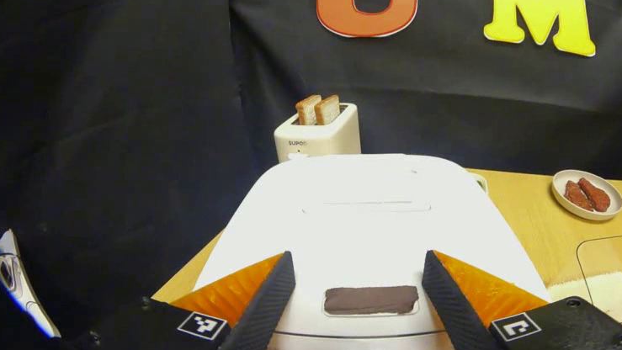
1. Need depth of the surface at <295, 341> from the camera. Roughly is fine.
~5 inches
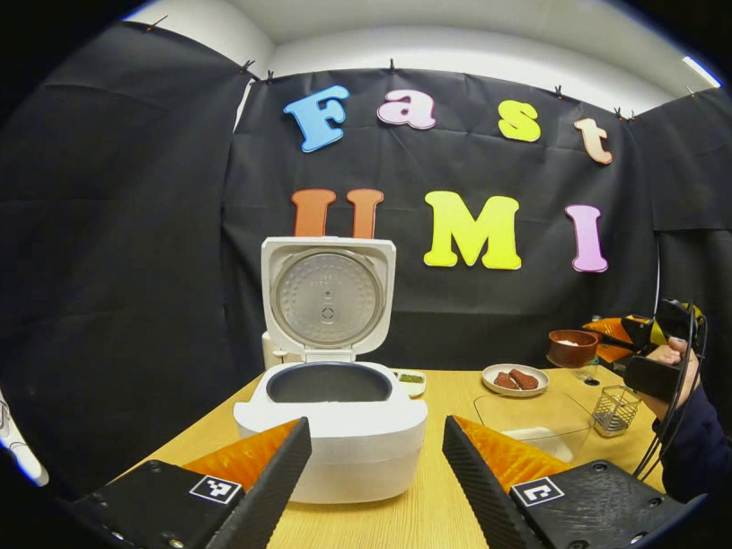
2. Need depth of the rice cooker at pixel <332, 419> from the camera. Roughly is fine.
~10 inches
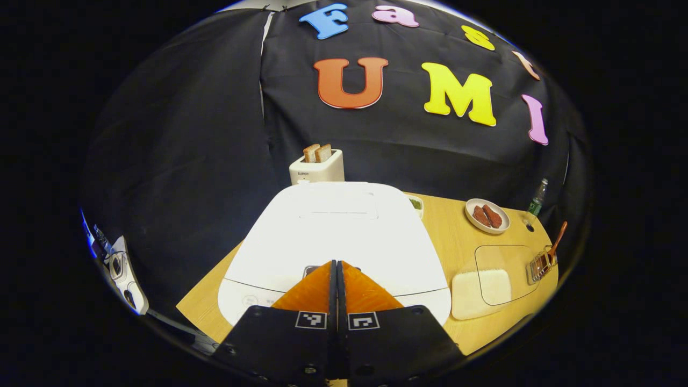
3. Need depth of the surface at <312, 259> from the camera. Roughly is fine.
~6 inches
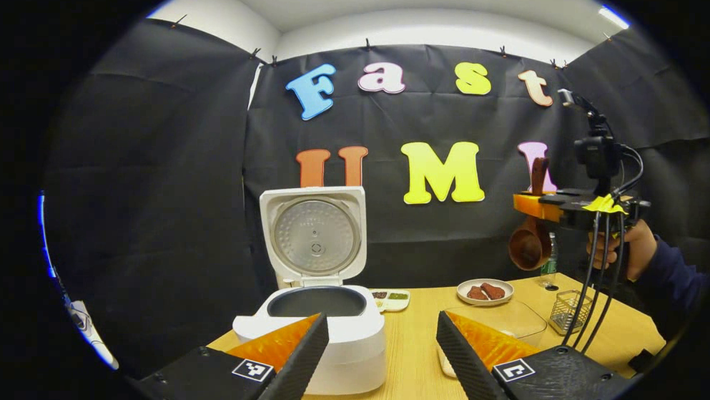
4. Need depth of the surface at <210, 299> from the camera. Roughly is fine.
~29 inches
